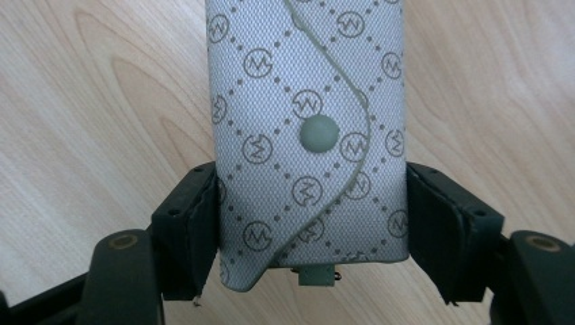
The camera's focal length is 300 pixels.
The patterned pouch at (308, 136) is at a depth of 7.5 centimeters.
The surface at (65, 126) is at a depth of 15.0 centimeters.
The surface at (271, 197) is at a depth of 7.7 centimeters.
